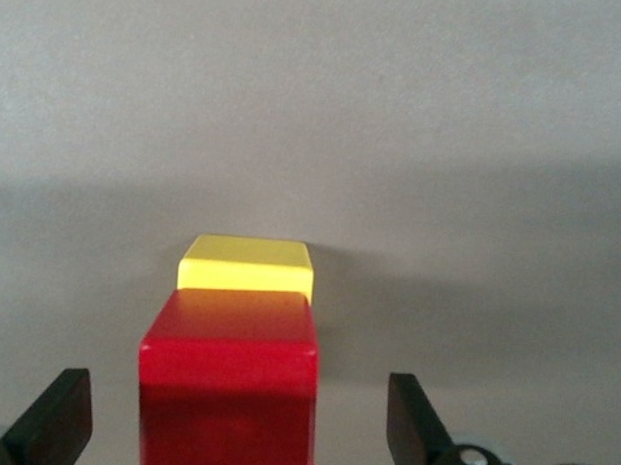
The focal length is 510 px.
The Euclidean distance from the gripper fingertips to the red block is 23 millimeters.
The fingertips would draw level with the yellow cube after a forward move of 30 millimeters.
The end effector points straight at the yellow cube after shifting 0 millimeters right and 41 millimeters up.
